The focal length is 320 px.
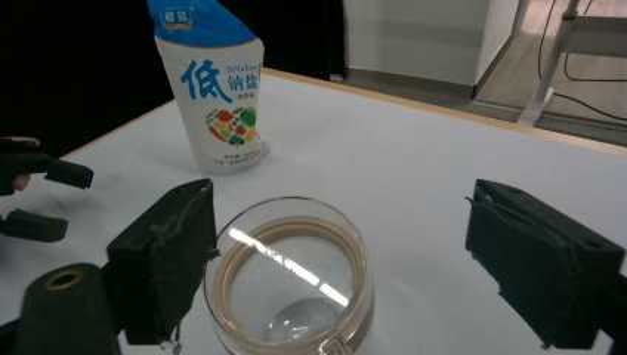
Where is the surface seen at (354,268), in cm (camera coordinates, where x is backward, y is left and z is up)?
(-15.6, -2.0, -4.4)

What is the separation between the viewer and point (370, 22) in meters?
1.646

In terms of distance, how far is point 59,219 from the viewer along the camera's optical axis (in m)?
0.298

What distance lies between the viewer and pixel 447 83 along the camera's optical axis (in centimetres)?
164.9

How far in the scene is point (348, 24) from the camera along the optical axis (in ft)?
5.607

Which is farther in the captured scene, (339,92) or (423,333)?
(339,92)

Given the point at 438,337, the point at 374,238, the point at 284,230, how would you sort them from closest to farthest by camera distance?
the point at 284,230 → the point at 438,337 → the point at 374,238

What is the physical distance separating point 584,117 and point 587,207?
153.1cm

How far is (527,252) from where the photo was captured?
7.6 centimetres

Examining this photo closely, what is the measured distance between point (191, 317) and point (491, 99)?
1763 millimetres

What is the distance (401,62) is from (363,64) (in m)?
0.221

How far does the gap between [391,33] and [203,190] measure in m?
1.757

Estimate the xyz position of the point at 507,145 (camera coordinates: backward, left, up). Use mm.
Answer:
(-348, -212, 34)

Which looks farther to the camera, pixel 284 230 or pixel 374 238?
pixel 374 238

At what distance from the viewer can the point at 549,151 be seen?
0.332 m

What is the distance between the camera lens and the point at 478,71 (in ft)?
5.111

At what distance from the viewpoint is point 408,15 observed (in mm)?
1532

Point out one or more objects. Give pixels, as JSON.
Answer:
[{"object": "jar", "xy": [290, 274]}]
